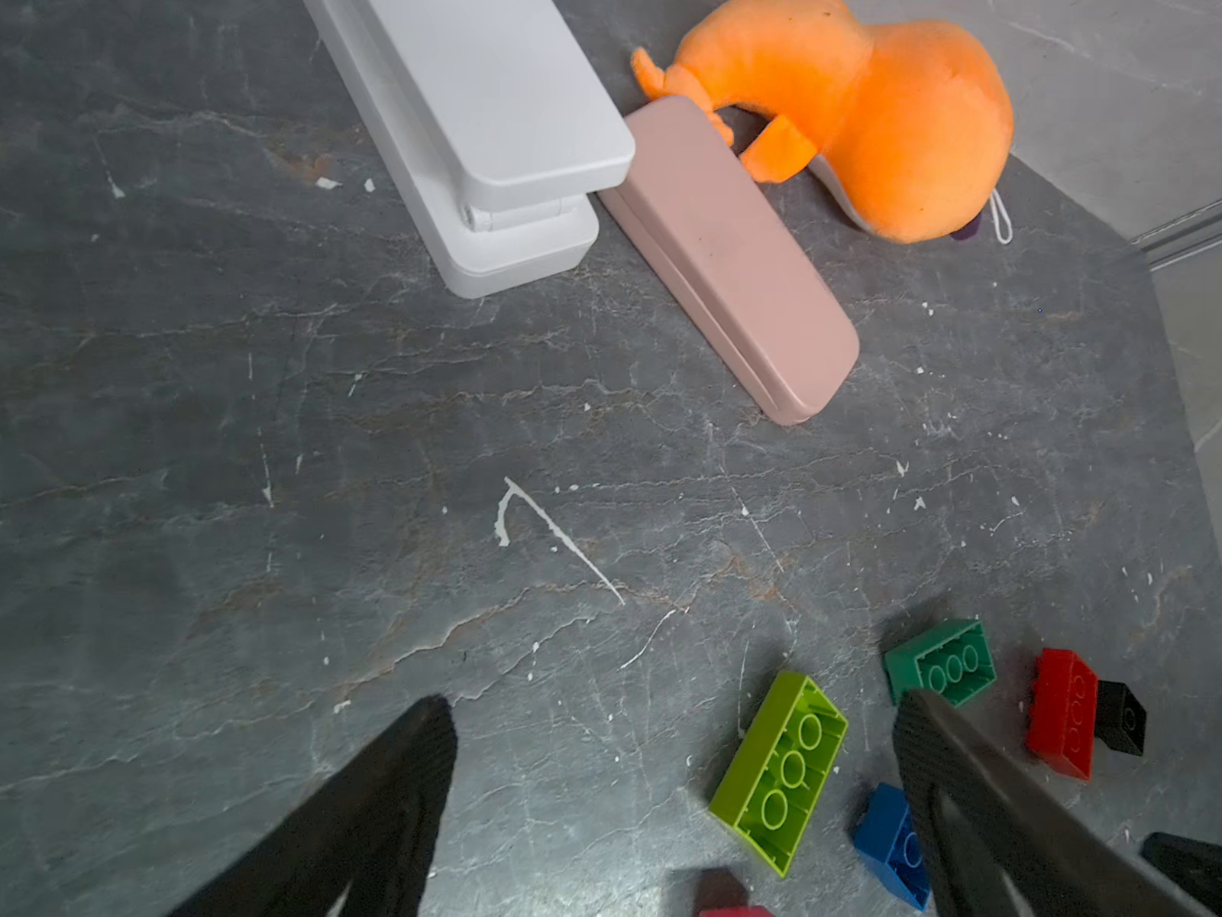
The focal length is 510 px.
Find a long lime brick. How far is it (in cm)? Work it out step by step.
Pixel: (783, 763)
Edge pixels: (739, 747), (822, 790)
Size in pixels = √((822 - 739)² + (790 - 747)²) = 93 px
Physical size ≈ 4.0 cm
Distance from the camera = focal length · physical size / size in pixels = 510 · 4.0 / 93 = 21.9 cm
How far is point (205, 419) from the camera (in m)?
0.162
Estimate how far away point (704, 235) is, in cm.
24.2
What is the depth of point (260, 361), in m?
0.172
